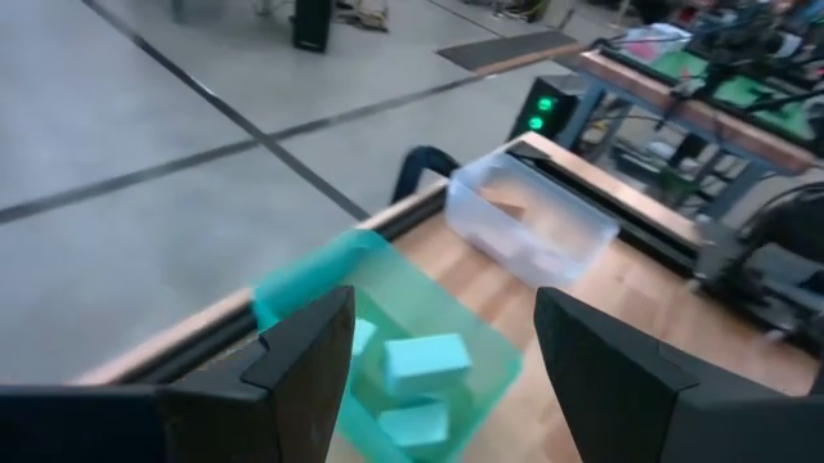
the small teal block near [428, 364] target offset from the jaw tips (inches; count left and down and forward as positive) = 0.0, 5.2, 6.0
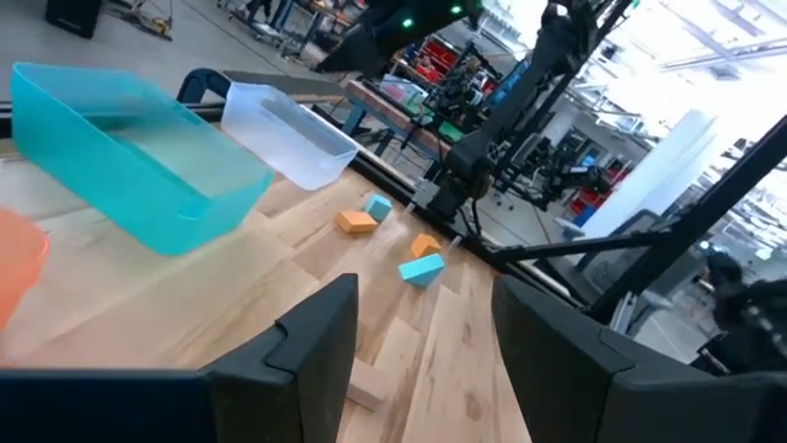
the pale orange block near [370, 387] target offset from the jaw tips (inches; positive means left and down and forward) = 1.2, 6.8, 6.1
